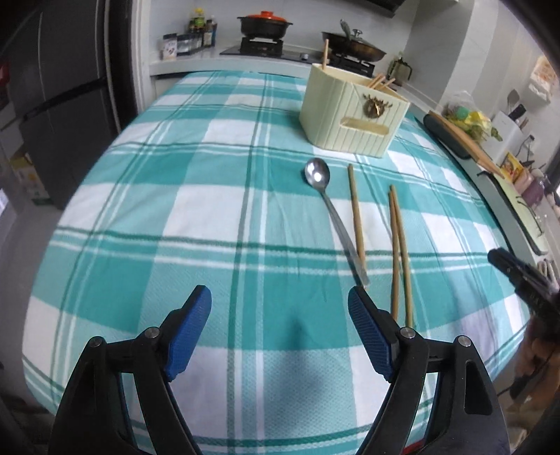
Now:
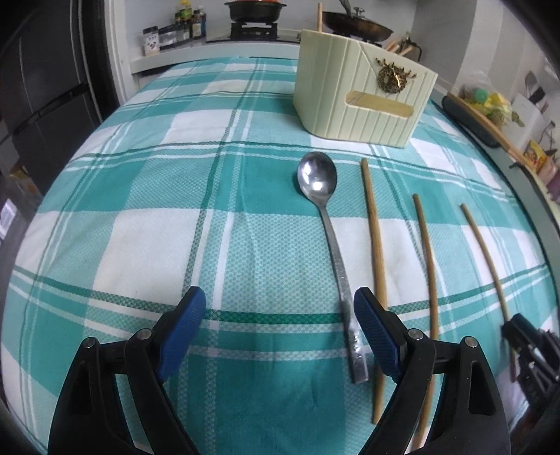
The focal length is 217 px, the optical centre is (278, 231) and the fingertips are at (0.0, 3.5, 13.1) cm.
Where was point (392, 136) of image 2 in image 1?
[372, 149]
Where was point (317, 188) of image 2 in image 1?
[318, 180]
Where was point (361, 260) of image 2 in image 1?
[347, 223]
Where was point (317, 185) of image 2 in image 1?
[318, 178]
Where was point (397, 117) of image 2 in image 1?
[376, 135]
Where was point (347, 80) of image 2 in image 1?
[342, 109]
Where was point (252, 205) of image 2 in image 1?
[278, 188]
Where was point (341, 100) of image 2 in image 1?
[337, 123]
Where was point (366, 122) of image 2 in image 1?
[353, 138]
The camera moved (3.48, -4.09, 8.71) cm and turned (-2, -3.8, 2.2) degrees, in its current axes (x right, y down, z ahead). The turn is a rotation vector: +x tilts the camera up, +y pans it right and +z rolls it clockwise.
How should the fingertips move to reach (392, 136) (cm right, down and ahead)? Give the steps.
In image 1: (372, 149)
Lens distortion: too large to triangulate
Depth by eye ≈ 22.7 cm
Right of the camera ≈ 14.5 cm
Down from the camera ≈ -12.1 cm
Offset = (right, down, depth) − fingertips = (14.5, -12.1, 22.7) − (0.0, 3.5, 13.1) = (14.5, -15.6, 9.6) cm
If I closed now, would that point be between the fingertips? no
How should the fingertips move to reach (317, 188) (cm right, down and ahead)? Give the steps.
In image 1: (318, 180)
Lens distortion: too large to triangulate
Depth by eye ≈ 16.7 cm
Right of the camera = (x − centre x) × depth / focal length = (317 − 278) × 16.7 / 217 = 3.0 cm
Down from the camera = (y − centre y) × depth / focal length = (188 − 231) × 16.7 / 217 = -3.3 cm
Offset = (right, down, depth) − fingertips = (3.0, -3.3, 16.7) − (0.0, 3.5, 13.1) = (3.0, -6.8, 3.6) cm
If I closed now, would that point be between the fingertips? no
